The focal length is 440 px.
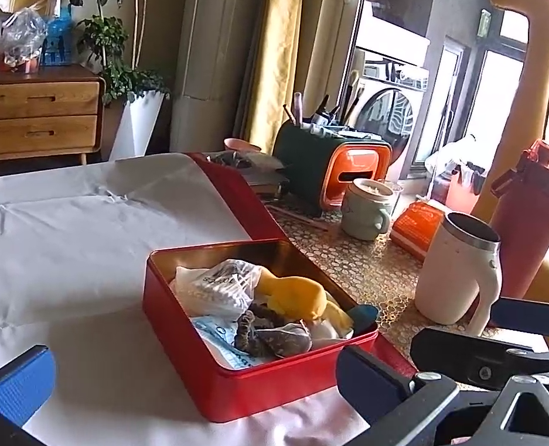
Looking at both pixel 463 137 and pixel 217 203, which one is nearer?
pixel 217 203

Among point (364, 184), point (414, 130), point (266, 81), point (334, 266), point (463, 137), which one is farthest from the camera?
point (463, 137)

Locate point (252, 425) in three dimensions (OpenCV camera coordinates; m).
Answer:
(-0.014, 0.174, 0.350)

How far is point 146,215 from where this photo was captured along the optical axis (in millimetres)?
647

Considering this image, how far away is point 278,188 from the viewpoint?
807mm

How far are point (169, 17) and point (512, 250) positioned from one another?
184.3 cm

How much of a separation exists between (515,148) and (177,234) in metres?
0.99

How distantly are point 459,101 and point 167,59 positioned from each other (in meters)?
2.08

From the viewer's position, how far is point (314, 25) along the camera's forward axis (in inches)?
70.62

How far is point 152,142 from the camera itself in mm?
2104

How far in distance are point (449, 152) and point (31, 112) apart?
2584 millimetres

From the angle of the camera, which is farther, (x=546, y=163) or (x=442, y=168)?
(x=442, y=168)

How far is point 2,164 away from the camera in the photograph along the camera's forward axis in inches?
62.02

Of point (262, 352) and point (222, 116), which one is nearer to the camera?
point (262, 352)

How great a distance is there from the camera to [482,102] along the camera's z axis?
115.01 inches

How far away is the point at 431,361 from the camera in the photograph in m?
0.18

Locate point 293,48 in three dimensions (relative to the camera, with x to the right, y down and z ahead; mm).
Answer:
(105, -759, 1818)

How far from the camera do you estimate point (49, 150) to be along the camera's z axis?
1.64m

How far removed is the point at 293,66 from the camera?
6.084ft

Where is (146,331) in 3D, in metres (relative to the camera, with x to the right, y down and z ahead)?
(-0.129, 0.111, 0.425)

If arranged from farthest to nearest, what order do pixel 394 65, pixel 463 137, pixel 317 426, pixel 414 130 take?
1. pixel 463 137
2. pixel 414 130
3. pixel 394 65
4. pixel 317 426

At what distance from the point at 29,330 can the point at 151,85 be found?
165.5 cm

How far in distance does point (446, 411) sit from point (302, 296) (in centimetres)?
35.1
